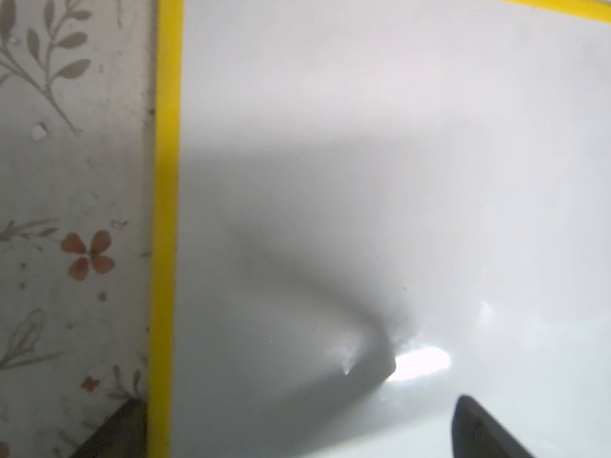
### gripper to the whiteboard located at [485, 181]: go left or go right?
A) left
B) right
B) right

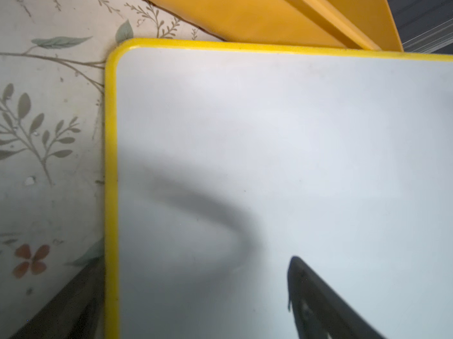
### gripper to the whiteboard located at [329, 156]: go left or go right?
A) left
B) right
B) right

